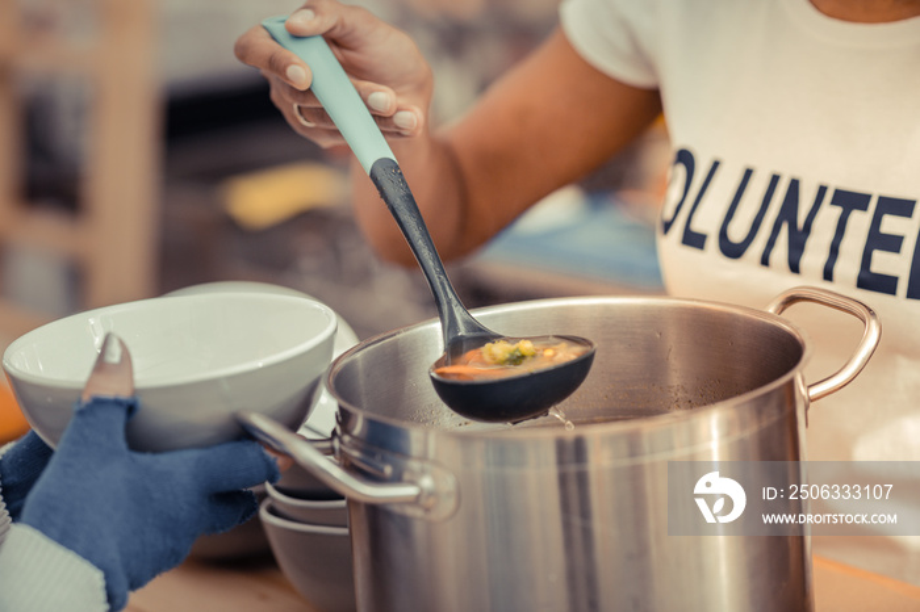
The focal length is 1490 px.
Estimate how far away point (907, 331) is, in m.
1.10
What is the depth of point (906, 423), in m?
1.14
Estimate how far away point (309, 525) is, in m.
0.94
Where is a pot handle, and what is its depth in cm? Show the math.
Position in the image: (347, 482)
Endpoints: (237, 419), (452, 511)
Apparent span = √((452 − 237)² + (511 − 419)²) = 234 px
Real span ≈ 12.1 cm
Distance from the camera = focal length × real span ÷ apparent span = 1490 × 12.1 ÷ 234 = 77.0 cm
